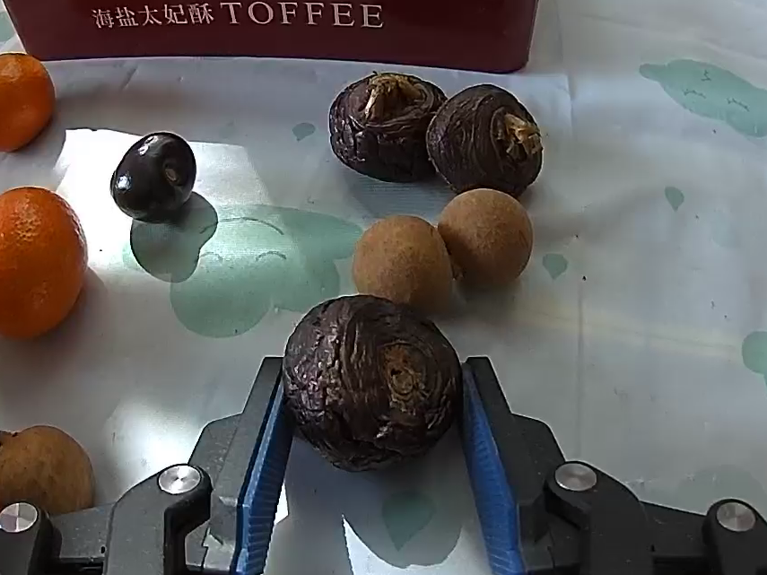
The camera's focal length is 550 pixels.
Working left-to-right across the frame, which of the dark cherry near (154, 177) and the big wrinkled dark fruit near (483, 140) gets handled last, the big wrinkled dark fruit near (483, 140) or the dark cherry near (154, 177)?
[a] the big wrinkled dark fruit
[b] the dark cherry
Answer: [a]
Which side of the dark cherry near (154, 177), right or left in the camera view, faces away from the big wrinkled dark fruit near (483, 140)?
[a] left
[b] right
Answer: [a]
